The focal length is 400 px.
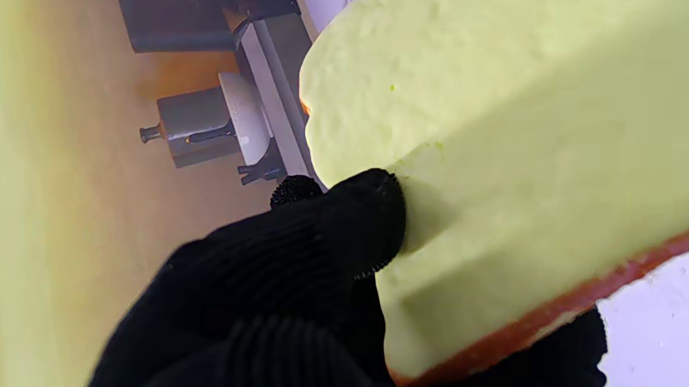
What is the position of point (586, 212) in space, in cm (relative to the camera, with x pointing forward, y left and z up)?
(7.5, -4.6, -0.4)

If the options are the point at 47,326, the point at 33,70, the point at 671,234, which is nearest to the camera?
the point at 671,234

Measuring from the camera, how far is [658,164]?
0.068m

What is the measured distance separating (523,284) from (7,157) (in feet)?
2.001

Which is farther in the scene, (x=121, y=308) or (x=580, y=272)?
(x=121, y=308)

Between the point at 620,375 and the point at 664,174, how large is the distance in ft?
0.647

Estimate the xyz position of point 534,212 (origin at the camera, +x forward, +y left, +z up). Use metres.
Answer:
(0.081, -0.040, -0.004)

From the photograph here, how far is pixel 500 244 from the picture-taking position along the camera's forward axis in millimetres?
84

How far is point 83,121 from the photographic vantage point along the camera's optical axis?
0.516 meters

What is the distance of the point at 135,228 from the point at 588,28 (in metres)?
0.509

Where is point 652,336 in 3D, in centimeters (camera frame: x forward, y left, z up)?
(18.4, -14.6, -6.7)

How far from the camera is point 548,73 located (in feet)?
0.294

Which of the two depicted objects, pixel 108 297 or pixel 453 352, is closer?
pixel 453 352

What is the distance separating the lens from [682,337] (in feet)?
0.557

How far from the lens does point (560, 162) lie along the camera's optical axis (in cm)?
8.1

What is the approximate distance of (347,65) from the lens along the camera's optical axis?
0.457 feet

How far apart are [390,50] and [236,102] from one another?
1.490 feet

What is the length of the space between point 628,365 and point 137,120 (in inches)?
22.05

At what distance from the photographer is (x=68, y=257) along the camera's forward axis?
466 mm

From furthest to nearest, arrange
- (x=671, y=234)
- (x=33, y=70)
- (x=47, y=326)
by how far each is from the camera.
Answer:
1. (x=33, y=70)
2. (x=47, y=326)
3. (x=671, y=234)

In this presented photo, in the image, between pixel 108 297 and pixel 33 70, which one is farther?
pixel 33 70

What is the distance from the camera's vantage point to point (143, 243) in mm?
482
